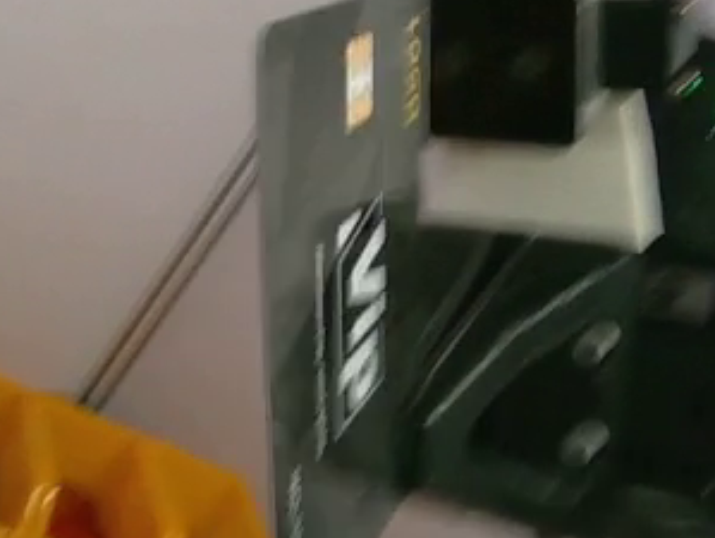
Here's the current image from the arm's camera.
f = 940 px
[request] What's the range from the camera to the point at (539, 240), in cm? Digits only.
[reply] 21.8
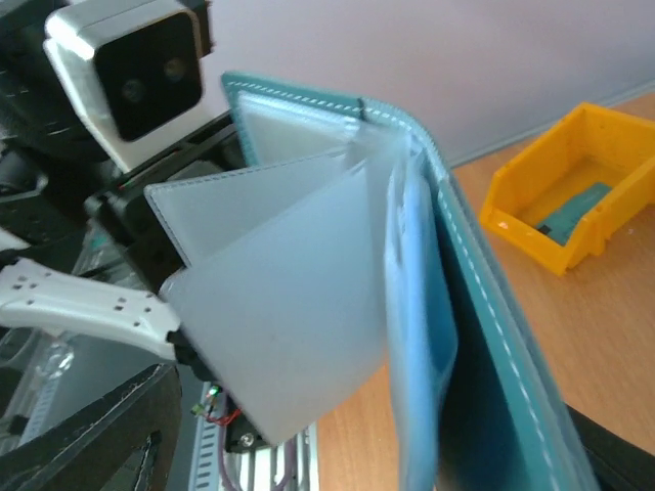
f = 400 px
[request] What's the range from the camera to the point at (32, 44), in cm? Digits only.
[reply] 18.5
